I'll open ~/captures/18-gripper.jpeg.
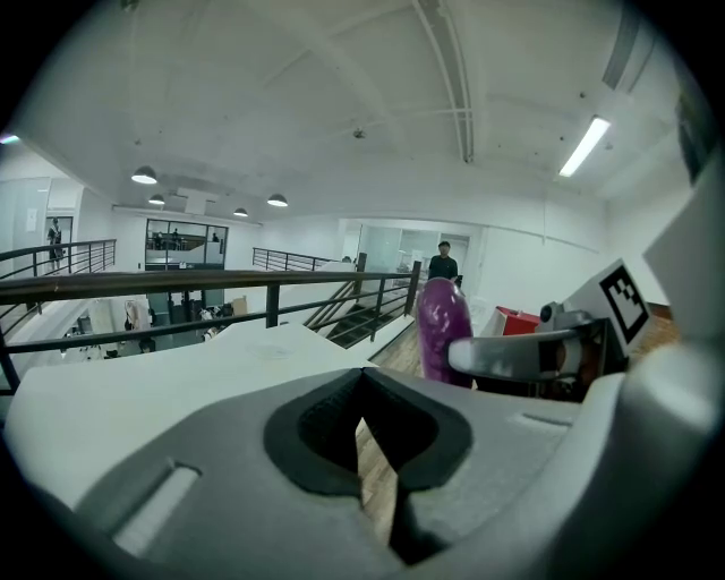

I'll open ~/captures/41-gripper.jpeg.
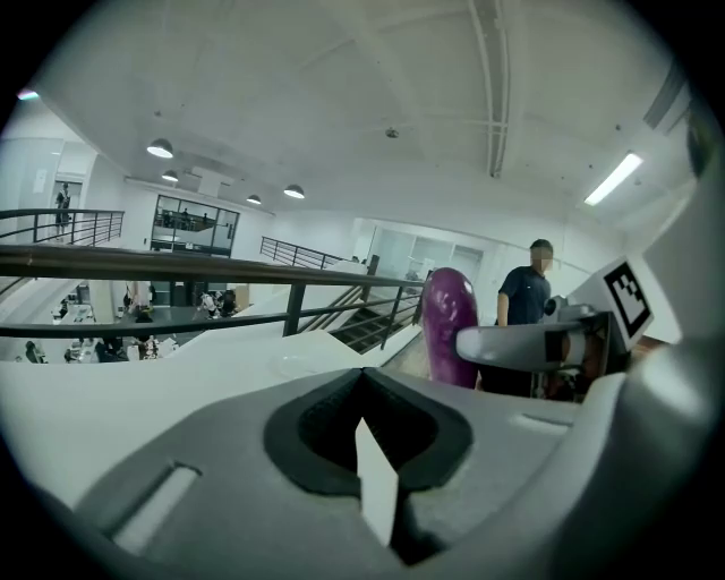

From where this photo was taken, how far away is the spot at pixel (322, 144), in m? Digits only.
3.20

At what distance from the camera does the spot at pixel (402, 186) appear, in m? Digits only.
3.66

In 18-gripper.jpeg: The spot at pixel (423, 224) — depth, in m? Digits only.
5.13

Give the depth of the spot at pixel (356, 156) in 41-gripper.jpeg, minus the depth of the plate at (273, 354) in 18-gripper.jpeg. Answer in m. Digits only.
2.97

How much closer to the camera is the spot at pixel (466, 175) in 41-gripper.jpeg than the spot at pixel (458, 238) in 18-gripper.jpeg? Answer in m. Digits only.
2.13

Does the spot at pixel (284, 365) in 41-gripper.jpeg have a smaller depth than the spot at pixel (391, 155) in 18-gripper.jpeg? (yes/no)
yes

